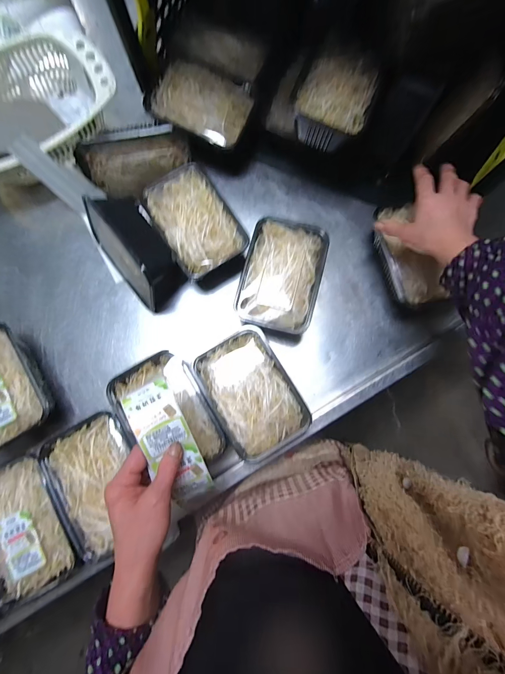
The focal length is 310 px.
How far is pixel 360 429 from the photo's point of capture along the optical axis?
1.209 meters

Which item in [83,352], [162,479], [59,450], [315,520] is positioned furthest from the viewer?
[83,352]

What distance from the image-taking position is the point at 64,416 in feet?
1.682

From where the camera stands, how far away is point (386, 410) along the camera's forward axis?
1223 millimetres

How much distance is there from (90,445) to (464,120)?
73.3cm

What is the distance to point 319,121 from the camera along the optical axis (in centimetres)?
46.6

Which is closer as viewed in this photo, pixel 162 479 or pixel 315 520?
pixel 315 520

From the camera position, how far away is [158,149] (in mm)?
507

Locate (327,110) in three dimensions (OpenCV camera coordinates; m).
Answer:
(0.111, -0.333, 0.462)

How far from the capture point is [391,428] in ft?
4.004

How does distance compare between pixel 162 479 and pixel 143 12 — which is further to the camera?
pixel 143 12

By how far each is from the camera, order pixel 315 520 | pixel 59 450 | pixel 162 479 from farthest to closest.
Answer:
pixel 59 450, pixel 162 479, pixel 315 520

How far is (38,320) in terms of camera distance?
21.57 inches

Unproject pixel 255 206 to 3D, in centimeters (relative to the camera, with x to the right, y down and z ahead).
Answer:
(0.5, -24.3, 58.4)

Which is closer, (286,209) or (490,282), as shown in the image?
(490,282)

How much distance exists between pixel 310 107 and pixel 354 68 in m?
0.094

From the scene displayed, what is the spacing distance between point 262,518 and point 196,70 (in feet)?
2.206

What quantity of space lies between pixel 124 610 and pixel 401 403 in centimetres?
116.2

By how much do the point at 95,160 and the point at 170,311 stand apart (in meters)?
0.267

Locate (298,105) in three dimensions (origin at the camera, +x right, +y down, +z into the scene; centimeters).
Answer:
(6.9, -34.4, 46.6)

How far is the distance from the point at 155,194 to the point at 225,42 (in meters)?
0.293

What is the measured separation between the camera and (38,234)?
57.6 centimetres

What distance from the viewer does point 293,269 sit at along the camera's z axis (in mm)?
495
